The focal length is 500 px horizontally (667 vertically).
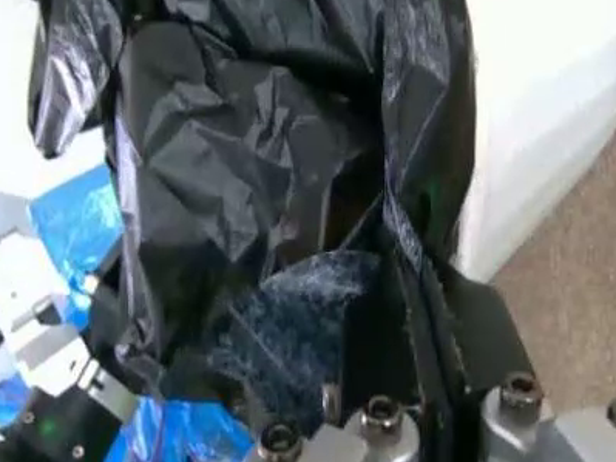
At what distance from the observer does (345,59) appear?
0.147 metres

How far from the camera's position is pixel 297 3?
147 mm

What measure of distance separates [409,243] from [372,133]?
2.7cm

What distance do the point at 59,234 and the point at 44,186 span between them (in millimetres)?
54

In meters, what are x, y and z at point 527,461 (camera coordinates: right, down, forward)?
(0.038, 0.030, 0.082)

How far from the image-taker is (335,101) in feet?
0.487

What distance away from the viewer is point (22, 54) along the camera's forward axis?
21.47 inches

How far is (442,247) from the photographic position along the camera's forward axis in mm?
136

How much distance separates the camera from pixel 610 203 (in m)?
0.518

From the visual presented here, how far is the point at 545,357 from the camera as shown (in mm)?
547

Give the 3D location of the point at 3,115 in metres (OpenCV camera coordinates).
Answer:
(-0.346, -0.098, 0.604)

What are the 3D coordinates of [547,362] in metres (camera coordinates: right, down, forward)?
(0.276, 0.113, 0.545)

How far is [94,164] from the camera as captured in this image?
0.688 metres

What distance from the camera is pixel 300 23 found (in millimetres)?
148

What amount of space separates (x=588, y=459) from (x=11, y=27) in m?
0.585
